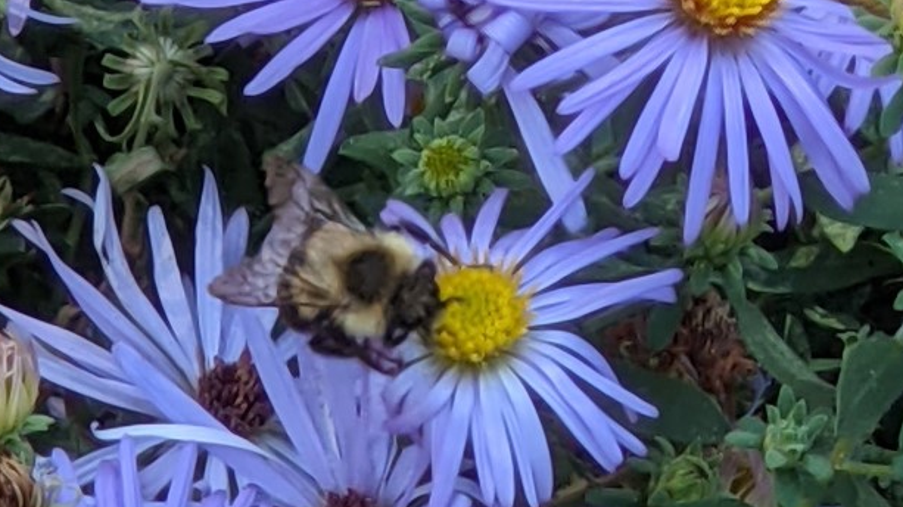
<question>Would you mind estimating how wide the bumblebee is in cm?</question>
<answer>1.0 cm</answer>
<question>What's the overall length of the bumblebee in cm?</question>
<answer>1.4 cm</answer>
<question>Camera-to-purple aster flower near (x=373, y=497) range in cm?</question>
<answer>27.4 cm</answer>
